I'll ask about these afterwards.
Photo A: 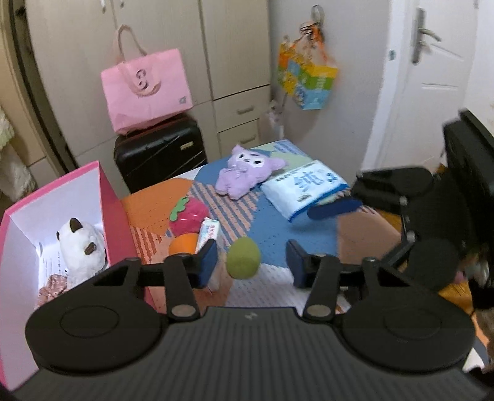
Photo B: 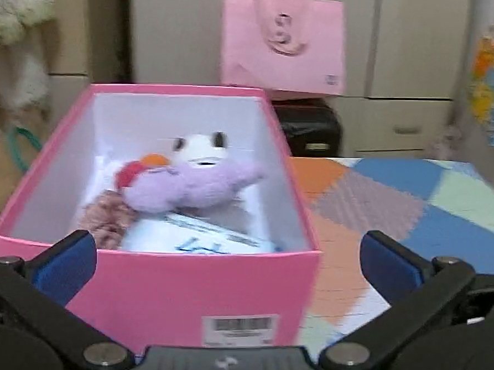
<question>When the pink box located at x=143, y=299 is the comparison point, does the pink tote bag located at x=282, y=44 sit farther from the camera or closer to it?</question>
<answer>Farther.</answer>
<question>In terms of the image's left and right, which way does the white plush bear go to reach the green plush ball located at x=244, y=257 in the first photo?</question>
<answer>Right.</answer>
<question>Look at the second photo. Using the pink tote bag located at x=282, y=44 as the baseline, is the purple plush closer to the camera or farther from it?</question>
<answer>Closer.</answer>
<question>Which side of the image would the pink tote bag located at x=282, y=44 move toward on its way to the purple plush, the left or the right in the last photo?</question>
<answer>Left.</answer>
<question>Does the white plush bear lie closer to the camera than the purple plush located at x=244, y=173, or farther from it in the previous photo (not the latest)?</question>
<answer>Closer.</answer>
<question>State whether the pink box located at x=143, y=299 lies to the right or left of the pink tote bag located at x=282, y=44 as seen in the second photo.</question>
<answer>Left.</answer>
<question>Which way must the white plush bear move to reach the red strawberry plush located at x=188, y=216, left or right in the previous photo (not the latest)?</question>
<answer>Right.</answer>
